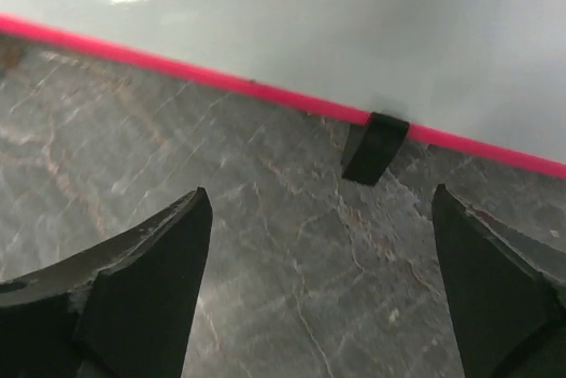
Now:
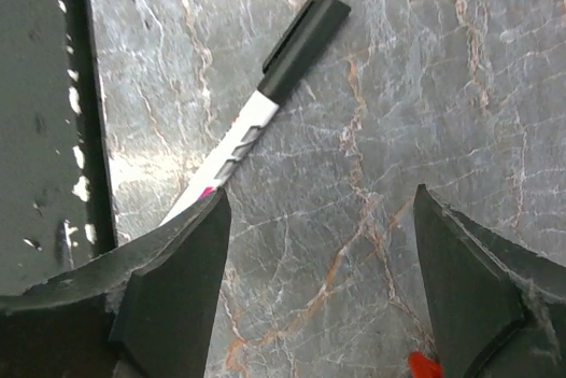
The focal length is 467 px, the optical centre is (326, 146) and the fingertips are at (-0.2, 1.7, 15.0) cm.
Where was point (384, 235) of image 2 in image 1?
out of view
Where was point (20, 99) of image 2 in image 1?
out of view
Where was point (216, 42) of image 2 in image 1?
out of view
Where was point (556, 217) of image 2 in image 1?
[255, 324]
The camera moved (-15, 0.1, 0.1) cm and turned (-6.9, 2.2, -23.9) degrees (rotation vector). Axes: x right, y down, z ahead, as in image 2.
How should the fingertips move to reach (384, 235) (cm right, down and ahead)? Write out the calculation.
In image 1: out of view, so can't triangulate
Estimated depth ~ 18.4 cm
Right of the camera = (x - centre x) * depth / focal length = (384 - 326) * 18.4 / 467 = 2.3 cm
Down from the camera = (y - centre y) * depth / focal length = (235 - 146) * 18.4 / 467 = 3.5 cm
Offset = (right, down, depth) - fingertips = (2.3, 3.5, 18.4) - (-0.2, 1.7, 15.0) = (2.5, 1.8, 3.4) cm
Is that point where the fingertips would close? no
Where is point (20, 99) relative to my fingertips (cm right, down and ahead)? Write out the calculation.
In image 1: out of view, so can't triangulate
Estimated depth ~ 16.6 cm
Right of the camera = (x - centre x) * depth / focal length = (20 - 326) * 16.6 / 467 = -10.9 cm
Down from the camera = (y - centre y) * depth / focal length = (99 - 146) * 16.6 / 467 = -1.7 cm
Offset = (right, down, depth) - fingertips = (-10.9, -1.7, 16.6) - (-0.2, 1.7, 15.0) = (-10.7, -3.4, 1.6) cm
Is that point where the fingertips would close? no
